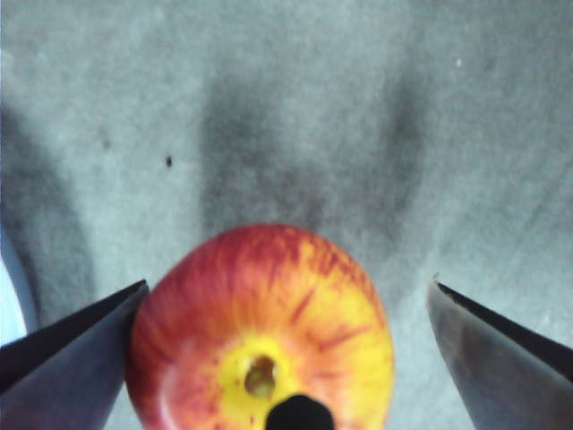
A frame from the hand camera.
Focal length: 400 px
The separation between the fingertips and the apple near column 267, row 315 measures 4 cm.
